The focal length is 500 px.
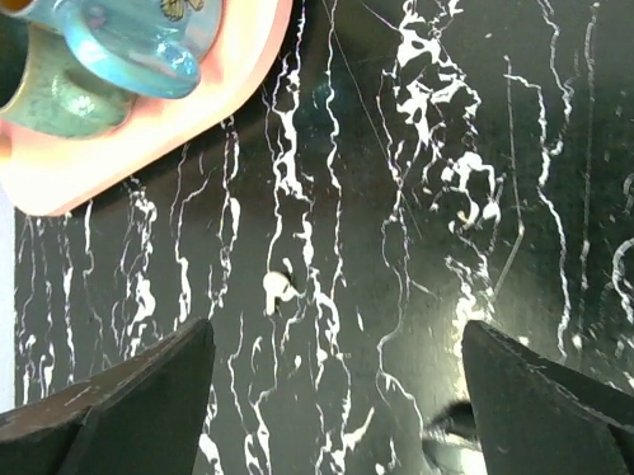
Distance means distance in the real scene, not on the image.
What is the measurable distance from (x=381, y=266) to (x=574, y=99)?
14.2cm

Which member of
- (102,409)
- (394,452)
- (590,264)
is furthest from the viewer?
(394,452)

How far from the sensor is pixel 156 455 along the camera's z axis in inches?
4.05

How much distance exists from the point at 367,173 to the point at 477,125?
7.4 cm

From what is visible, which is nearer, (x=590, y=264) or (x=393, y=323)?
(x=590, y=264)

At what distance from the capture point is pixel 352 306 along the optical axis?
1.065ft

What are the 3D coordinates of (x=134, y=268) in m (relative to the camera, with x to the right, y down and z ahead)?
(-0.166, 0.029, 0.458)

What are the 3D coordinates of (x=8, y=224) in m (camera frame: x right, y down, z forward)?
(-0.359, -0.015, 0.594)

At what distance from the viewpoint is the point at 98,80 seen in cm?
35.1

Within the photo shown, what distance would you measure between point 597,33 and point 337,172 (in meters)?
0.166

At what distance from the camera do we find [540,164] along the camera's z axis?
262mm

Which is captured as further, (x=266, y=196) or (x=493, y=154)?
(x=266, y=196)

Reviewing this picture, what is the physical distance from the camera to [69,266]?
0.518m

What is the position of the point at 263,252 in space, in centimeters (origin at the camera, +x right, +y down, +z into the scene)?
(-3.9, 1.1, 37.0)

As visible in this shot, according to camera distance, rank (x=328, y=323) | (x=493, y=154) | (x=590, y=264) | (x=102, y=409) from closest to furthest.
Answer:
(x=102, y=409) → (x=590, y=264) → (x=493, y=154) → (x=328, y=323)

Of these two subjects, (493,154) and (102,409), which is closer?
(102,409)

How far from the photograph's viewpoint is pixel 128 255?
46.2 cm

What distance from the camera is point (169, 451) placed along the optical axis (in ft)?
0.361

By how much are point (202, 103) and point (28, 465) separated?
0.335 meters

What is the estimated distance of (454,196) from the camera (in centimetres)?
28.9

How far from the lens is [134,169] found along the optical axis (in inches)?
17.02

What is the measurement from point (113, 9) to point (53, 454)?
28.5cm

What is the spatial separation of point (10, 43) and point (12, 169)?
0.180 meters
